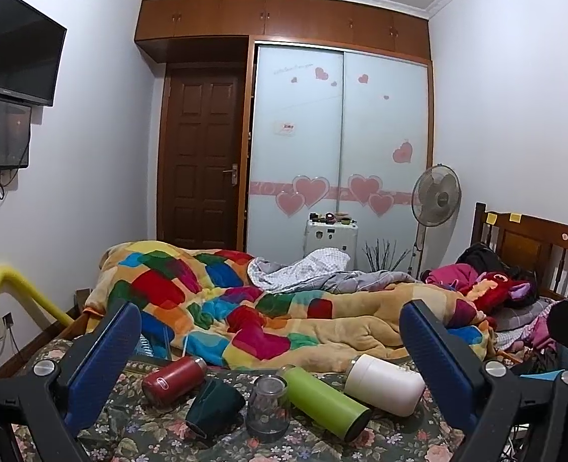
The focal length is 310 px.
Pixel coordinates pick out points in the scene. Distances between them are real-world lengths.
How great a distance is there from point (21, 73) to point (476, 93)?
8.456 ft

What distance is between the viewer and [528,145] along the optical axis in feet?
3.943

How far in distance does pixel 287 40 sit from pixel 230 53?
64.8 centimetres

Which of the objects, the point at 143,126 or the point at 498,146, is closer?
the point at 498,146

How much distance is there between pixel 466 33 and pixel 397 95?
0.819 metres

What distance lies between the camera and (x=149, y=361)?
26.45 inches

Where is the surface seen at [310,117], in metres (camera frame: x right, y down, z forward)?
(0.214, -0.877, 2.282)

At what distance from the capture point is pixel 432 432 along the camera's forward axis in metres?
0.400

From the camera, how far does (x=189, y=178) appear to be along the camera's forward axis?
9.571ft

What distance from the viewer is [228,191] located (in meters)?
2.948

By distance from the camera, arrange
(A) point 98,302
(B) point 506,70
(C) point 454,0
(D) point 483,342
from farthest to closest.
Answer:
1. (C) point 454,0
2. (B) point 506,70
3. (A) point 98,302
4. (D) point 483,342

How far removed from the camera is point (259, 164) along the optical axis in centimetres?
233.9

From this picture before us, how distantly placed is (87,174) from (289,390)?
1.922 m

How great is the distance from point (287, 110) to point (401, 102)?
94.9 cm

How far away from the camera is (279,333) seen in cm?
89.1

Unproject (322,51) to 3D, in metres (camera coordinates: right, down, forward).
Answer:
(0.324, -1.438, 2.181)

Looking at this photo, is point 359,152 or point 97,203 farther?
point 359,152

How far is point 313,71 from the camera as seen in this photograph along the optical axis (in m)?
2.213

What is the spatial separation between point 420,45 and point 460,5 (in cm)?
61.0

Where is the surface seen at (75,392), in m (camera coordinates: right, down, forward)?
(-0.056, 0.046, 0.062)

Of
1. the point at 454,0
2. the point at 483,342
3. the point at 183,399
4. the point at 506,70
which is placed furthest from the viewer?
the point at 454,0

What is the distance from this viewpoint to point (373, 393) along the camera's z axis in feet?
1.494

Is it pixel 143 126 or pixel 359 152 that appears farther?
pixel 143 126
